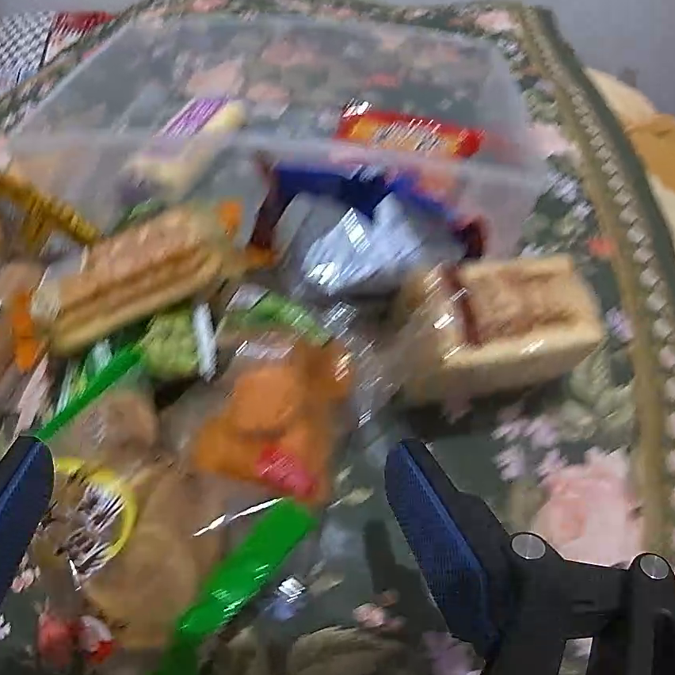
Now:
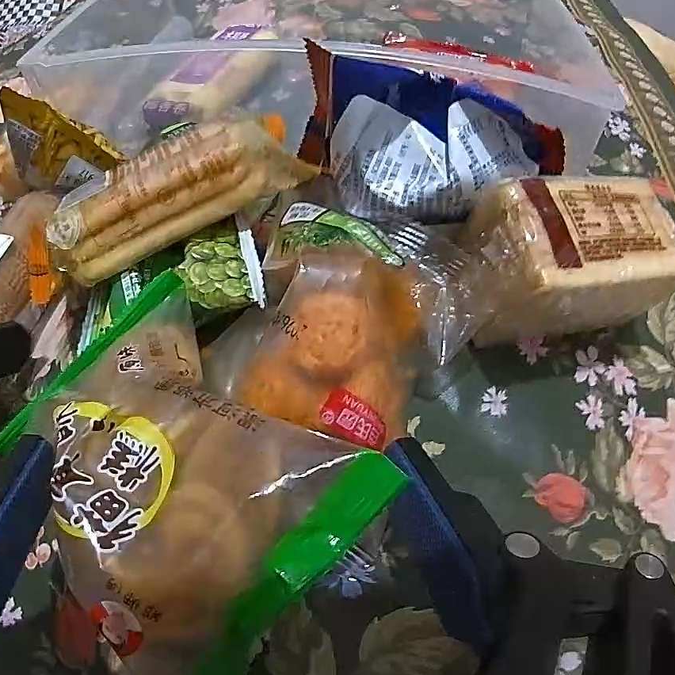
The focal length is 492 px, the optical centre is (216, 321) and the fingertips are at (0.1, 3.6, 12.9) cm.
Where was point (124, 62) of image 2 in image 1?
[101, 142]
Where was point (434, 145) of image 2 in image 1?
[367, 233]
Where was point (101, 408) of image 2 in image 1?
[75, 463]
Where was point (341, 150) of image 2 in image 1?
[284, 239]
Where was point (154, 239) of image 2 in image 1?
[123, 316]
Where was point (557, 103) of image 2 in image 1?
[488, 185]
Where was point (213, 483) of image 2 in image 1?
[166, 523]
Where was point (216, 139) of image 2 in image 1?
[177, 231]
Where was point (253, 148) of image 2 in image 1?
[208, 242]
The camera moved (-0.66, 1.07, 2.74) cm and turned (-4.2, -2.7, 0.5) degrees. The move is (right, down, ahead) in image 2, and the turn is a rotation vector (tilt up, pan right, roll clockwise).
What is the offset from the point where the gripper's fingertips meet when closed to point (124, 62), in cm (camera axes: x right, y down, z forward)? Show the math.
Match in image 1: (101, 142)
Lens distortion: too large to triangulate
Estimated depth: about 17.8 cm
Right of the camera: about -3.7 cm
Down from the camera: about -10.6 cm
Offset = (right, down, depth) - fingertips = (-3.7, -10.6, 17.8) - (0.1, 3.6, 12.9) = (-3.8, -14.2, 4.9) cm
Between the fingers? no
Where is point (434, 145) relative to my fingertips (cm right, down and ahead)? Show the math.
Match in image 1: (367, 233)
Lens distortion: too large to triangulate
Estimated depth: about 13.0 cm
Right of the camera: about 6.5 cm
Down from the camera: about -5.3 cm
Offset = (right, down, depth) - fingertips = (6.5, -5.3, 13.0) - (0.1, 3.6, 12.9) = (6.4, -8.9, 0.1) cm
Between the fingers? no
